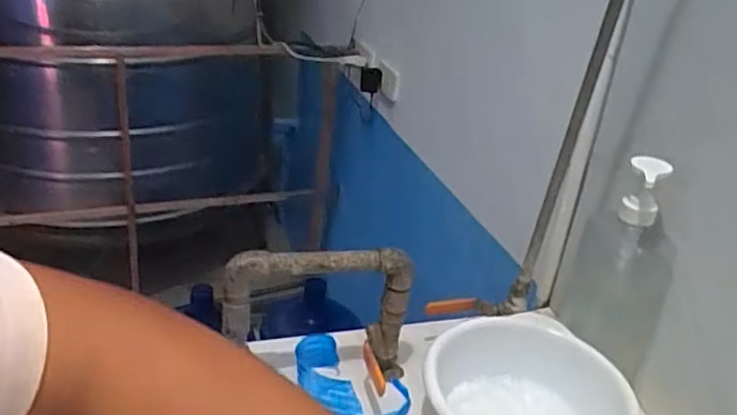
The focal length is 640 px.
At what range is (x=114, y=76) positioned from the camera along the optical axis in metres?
1.499

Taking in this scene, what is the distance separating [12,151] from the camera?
1.545 metres

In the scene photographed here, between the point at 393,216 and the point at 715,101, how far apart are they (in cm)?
104.6

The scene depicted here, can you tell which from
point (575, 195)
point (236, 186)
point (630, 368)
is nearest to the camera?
point (630, 368)

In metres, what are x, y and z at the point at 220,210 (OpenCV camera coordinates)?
(-0.406, 0.007, 1.762)

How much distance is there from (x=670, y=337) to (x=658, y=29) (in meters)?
0.327

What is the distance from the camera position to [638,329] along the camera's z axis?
0.706 metres

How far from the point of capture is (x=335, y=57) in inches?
60.04

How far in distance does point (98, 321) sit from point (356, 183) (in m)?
1.399

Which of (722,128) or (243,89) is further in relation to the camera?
(243,89)

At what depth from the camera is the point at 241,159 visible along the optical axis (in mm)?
1760

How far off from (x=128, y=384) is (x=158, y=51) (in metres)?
1.348

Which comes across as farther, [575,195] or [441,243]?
[441,243]

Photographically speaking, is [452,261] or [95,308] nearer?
[95,308]

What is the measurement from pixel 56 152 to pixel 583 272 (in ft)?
4.367

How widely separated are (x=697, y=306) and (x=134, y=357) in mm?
590

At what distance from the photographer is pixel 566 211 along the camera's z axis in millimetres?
808

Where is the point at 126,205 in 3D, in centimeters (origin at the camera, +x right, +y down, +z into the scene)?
(-63.2, -0.4, 168.5)

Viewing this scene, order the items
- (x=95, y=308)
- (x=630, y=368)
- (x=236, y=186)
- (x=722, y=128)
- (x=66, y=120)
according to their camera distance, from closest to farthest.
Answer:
1. (x=95, y=308)
2. (x=722, y=128)
3. (x=630, y=368)
4. (x=66, y=120)
5. (x=236, y=186)

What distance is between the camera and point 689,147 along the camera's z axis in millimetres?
672

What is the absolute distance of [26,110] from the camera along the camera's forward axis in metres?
1.496

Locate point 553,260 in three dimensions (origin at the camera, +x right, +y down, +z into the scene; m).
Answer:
(0.244, 0.070, 0.852)

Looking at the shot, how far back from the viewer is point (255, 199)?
69.77 inches
